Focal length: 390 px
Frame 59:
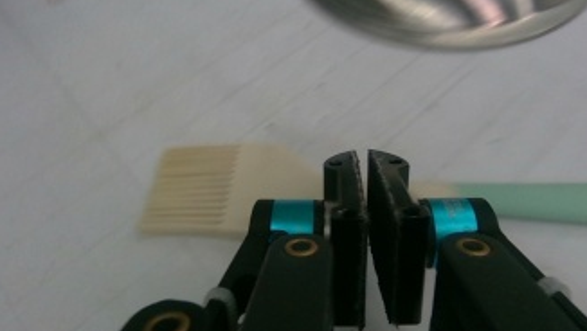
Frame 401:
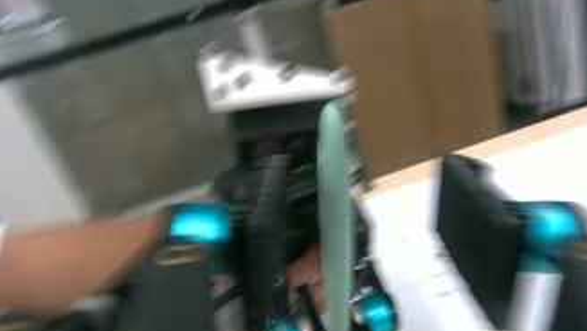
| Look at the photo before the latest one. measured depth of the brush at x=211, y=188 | 136mm |
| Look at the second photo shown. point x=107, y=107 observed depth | 2081mm |
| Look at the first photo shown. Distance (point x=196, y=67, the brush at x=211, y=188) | 62mm |
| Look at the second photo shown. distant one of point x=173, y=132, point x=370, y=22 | point x=173, y=132 |
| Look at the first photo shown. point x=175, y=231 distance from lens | 129mm |
